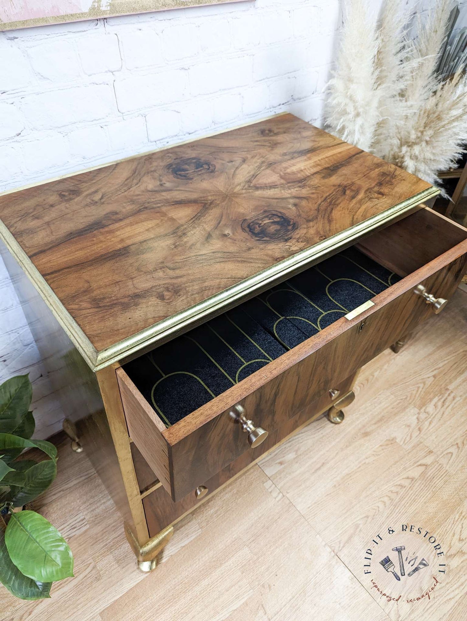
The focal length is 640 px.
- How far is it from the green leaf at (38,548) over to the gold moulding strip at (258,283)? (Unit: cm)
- approx. 62.1 centimetres
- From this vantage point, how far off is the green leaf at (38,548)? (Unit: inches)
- approx. 45.3 inches
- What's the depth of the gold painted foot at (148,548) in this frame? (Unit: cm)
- approx. 138.2 centimetres
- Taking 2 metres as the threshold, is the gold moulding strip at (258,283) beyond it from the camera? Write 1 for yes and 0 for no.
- 0
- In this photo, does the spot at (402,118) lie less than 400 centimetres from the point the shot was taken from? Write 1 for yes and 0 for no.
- 1
